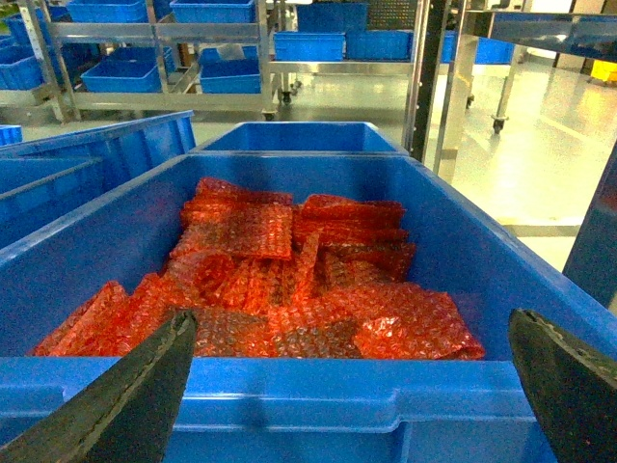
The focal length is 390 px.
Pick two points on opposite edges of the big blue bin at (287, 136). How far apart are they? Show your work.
Real span ≈ 34.7 cm
Endpoints: (221, 135), (388, 138)
Span in the image = √((388 - 221)² + (138 - 135)²) = 167 px
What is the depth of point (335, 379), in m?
0.149
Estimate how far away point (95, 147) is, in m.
0.636
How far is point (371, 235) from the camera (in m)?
0.499
